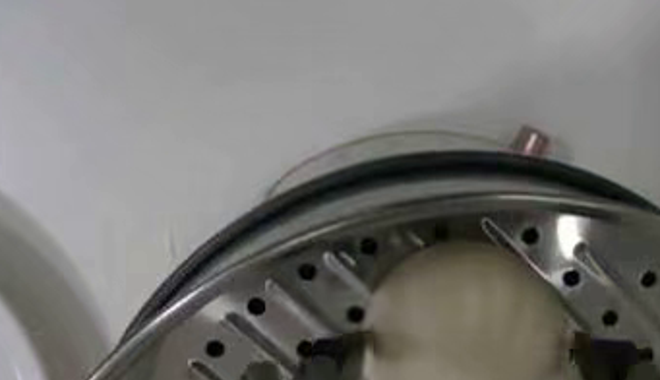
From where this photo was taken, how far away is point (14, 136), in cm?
~38.5 centimeters
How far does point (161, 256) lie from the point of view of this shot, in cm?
~39.5 centimeters
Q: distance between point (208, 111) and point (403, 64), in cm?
~11.5 centimeters
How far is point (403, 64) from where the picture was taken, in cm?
~37.2 centimeters
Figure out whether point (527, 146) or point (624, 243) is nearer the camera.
point (624, 243)
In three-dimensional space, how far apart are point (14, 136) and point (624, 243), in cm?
~32.8 centimeters
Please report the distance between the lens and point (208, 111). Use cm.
~37.9 centimeters
